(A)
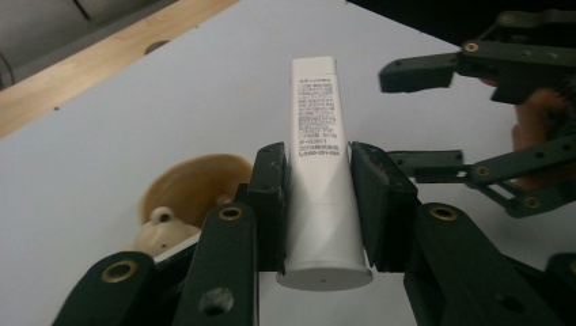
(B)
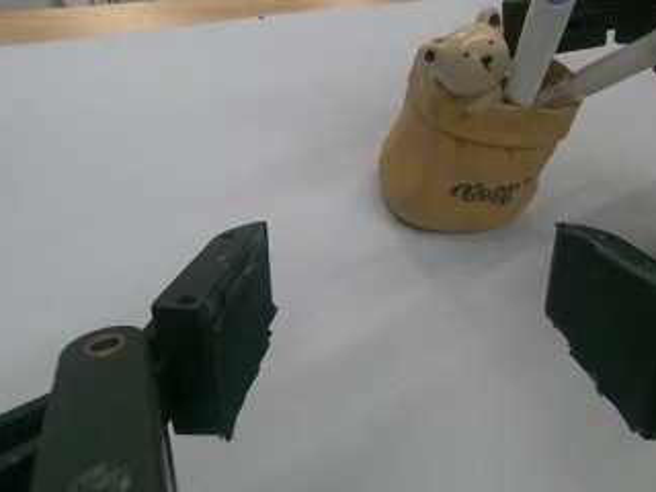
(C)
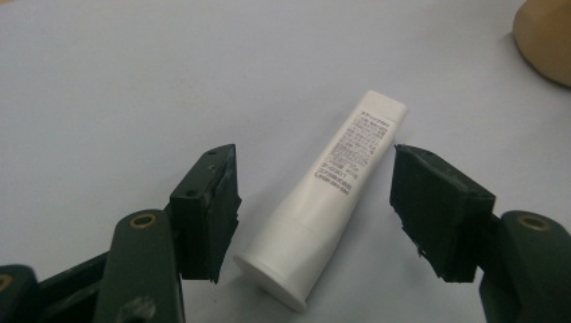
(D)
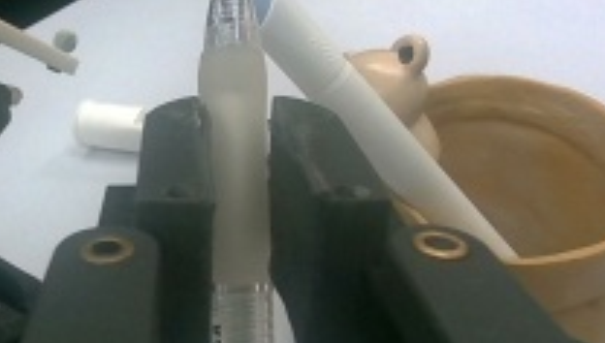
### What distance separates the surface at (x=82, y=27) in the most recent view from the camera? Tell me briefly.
Looks like 457 millimetres.

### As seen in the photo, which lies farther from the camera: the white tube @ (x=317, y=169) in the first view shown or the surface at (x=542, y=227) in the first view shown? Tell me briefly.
The more distant is the surface at (x=542, y=227) in the first view shown.

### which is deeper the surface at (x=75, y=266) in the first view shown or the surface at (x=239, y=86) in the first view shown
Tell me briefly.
The surface at (x=239, y=86) in the first view shown, it's more distant.

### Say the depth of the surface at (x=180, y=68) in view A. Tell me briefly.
357 millimetres from the camera.

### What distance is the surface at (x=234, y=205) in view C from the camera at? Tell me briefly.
About 90 millimetres from the camera.

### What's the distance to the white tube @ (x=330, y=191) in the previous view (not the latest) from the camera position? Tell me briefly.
About 97 millimetres from the camera.

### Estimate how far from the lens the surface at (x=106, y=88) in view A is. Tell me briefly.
About 335 millimetres.

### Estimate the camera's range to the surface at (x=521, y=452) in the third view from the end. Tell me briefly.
I'd say 161 millimetres.

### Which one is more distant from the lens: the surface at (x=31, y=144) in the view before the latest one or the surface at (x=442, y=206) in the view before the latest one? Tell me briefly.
the surface at (x=31, y=144) in the view before the latest one

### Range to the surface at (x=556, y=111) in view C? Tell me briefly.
Depth: 145 millimetres.

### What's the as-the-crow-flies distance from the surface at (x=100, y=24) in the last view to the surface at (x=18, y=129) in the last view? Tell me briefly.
Roughly 132 millimetres in a straight line.

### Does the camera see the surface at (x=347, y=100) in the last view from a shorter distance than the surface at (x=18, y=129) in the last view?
Yes

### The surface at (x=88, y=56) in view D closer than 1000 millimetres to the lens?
Yes

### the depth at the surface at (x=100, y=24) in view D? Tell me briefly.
Around 456 millimetres.

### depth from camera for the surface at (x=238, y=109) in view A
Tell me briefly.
It's roughly 324 millimetres from the lens.

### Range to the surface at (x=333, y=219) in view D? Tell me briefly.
Depth: 75 millimetres.

